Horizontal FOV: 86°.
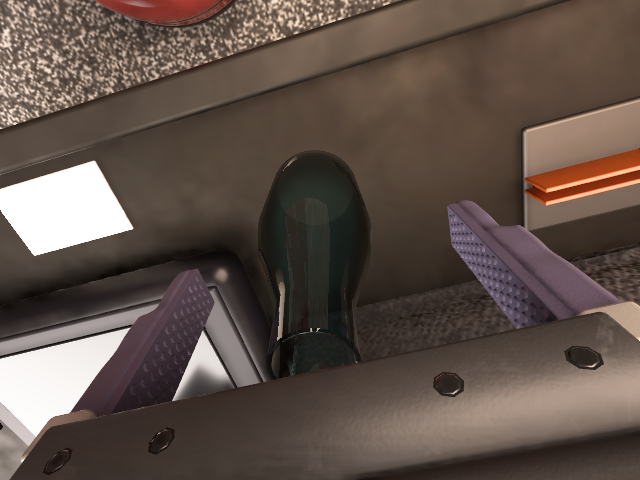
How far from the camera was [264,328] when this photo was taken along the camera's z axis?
27.3 cm

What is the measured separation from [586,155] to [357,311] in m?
0.199

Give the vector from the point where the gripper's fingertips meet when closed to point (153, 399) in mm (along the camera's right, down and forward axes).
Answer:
(-53, 42, -47)

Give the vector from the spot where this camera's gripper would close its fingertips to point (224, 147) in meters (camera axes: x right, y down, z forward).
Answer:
(-0.067, -0.071, 0.082)

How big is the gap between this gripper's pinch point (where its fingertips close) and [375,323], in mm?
147

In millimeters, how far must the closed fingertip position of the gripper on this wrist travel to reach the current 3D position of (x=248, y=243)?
129

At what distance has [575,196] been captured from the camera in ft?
0.720

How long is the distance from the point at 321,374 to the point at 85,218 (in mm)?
262

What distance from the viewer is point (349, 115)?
22.7 centimetres

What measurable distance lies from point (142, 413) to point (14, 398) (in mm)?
311

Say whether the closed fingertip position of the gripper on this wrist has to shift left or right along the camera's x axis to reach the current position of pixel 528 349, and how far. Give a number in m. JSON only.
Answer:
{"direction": "right", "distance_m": 0.033}

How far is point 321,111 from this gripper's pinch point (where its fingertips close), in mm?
117

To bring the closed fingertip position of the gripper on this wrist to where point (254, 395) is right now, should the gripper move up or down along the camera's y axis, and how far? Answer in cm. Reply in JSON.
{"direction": "down", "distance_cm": 2.2}

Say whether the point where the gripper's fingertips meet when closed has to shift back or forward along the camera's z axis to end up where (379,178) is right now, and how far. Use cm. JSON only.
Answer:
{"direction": "forward", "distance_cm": 9.3}

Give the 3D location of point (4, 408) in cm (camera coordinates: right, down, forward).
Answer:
(-26.3, 14.0, 28.6)

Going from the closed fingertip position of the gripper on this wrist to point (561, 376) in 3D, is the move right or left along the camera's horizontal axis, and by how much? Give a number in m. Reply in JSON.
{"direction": "right", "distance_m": 0.035}

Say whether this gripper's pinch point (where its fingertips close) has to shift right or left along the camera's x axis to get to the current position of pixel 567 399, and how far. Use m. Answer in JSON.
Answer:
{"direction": "right", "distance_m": 0.033}

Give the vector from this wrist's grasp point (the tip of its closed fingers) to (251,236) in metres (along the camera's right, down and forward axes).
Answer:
(-0.054, -0.010, 0.113)

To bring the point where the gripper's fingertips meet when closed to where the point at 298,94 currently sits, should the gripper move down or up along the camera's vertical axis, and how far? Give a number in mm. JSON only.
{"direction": "up", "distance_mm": 101}

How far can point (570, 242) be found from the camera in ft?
0.887
